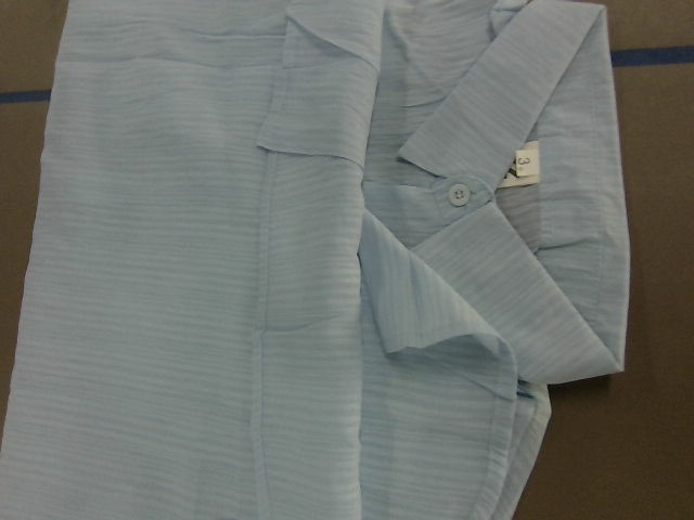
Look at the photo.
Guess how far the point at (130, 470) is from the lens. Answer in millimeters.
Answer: 310
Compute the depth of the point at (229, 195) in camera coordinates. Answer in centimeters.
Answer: 32.8
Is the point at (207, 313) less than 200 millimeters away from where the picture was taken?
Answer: No.
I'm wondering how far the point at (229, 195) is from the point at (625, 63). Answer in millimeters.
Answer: 244
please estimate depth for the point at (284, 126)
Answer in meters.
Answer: 0.323
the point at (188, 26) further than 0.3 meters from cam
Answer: Yes.
